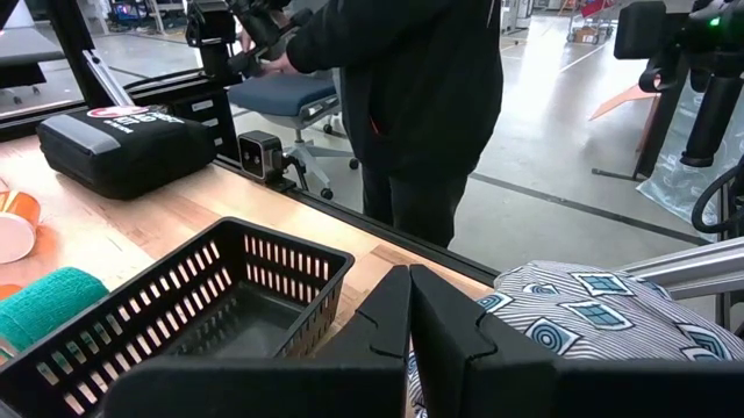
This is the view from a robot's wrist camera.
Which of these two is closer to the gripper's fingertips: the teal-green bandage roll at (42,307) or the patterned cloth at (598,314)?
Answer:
The patterned cloth.
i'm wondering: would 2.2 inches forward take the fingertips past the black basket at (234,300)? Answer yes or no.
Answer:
No.
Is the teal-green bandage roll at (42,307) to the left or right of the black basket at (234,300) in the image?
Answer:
Left.
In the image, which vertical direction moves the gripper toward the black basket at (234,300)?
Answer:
Down.
